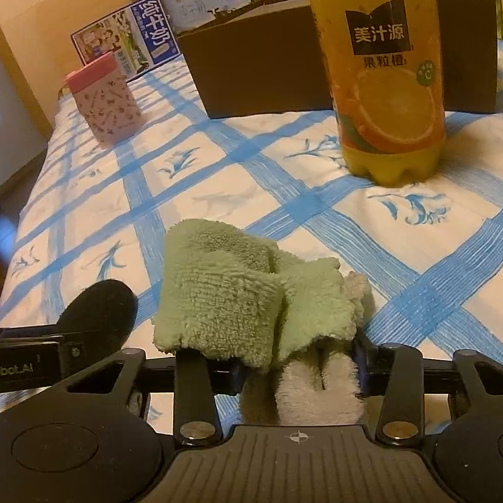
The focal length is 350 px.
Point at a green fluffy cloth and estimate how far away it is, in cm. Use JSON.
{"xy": [236, 296], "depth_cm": 11.4}
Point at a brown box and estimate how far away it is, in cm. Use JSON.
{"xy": [251, 62], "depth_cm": 33.3}
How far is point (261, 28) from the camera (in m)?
0.297
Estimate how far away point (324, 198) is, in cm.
25.2
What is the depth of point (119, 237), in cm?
28.1
